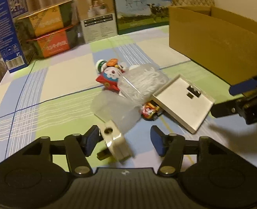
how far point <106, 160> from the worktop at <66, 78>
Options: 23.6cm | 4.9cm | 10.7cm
23.6cm
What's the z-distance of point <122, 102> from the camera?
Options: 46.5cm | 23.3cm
23.3cm
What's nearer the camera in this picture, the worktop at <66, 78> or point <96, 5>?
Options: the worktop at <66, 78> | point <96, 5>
the worktop at <66, 78>
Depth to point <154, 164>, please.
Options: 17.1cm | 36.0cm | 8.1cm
17.1cm
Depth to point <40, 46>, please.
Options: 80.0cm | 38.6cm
38.6cm
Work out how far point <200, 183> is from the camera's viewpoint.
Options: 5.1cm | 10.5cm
5.1cm
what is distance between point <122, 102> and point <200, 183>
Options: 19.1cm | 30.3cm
19.1cm
